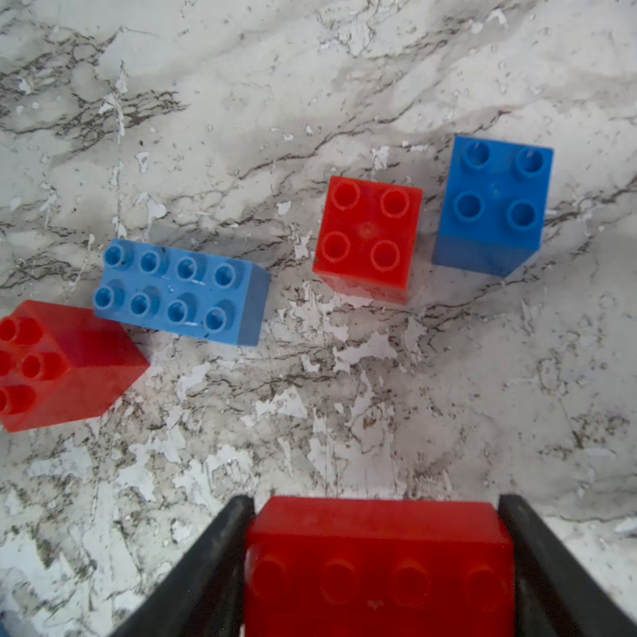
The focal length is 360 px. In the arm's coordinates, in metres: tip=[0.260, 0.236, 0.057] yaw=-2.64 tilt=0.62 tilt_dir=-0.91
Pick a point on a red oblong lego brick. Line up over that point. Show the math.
Red oblong lego brick: pixel (378, 558)
Going straight down, the gripper lands at: (369, 520)
Offset right in the image ~ 0.005 m
Offset up in the image ~ 0.004 m
Image right, in the arm's axes = (cos(yaw), sin(yaw)) = (cos(-2.64), sin(-2.64)) = (-0.877, -0.481)
Image up, in the arm's axes = (-sin(yaw), cos(yaw)) = (0.481, -0.877)
Move = offset right * image right + offset up * image up = 0.005 * (-0.877, -0.481) + 0.004 * (0.481, -0.877) = (-0.002, -0.006) m
New position = tip + move = (0.260, 0.236) + (-0.002, -0.006) = (0.258, 0.230) m
Length of the move = sqrt((-0.002)**2 + (-0.006)**2) = 0.006 m
Lined up already (within 0.02 m)? 0.006 < 0.02, so yes
